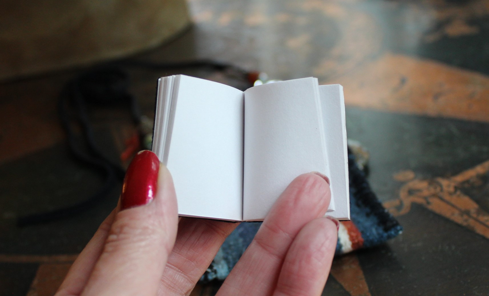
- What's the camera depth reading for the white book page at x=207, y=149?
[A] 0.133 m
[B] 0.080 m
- A
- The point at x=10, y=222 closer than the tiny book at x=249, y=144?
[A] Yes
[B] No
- B
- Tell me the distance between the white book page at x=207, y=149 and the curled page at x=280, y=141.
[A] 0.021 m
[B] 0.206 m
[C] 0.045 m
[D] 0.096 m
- A
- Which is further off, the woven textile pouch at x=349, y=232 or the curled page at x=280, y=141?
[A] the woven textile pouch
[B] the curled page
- A
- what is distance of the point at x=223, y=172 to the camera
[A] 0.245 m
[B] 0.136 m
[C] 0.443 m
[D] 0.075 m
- B
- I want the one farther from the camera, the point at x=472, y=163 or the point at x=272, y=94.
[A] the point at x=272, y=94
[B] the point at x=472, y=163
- B
